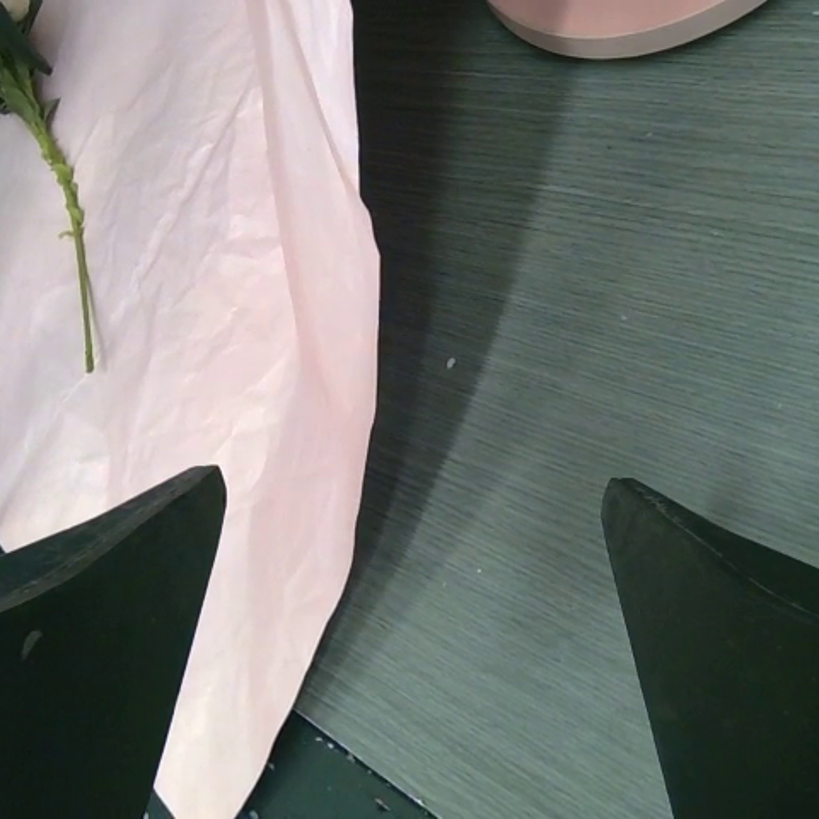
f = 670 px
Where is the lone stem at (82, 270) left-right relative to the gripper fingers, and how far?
232 mm left
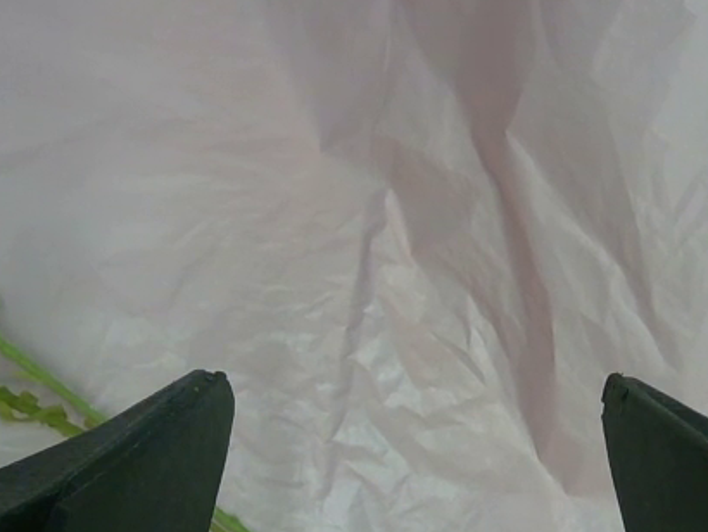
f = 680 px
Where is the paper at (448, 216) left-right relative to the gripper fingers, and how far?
16 mm right
